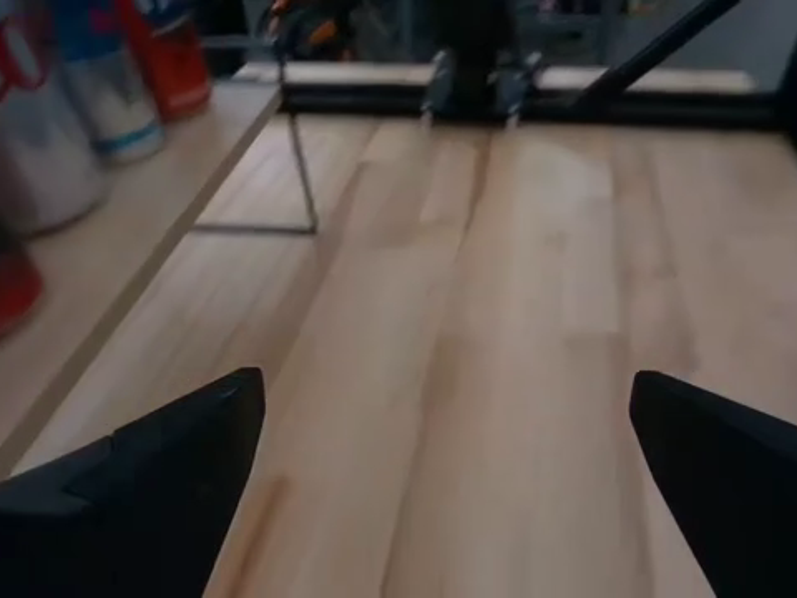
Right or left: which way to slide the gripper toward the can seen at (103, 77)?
I'm going with left.
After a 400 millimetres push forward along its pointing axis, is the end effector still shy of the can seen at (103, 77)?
No.
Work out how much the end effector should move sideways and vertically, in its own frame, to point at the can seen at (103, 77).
Move 184 millimetres to the left and 73 millimetres up.
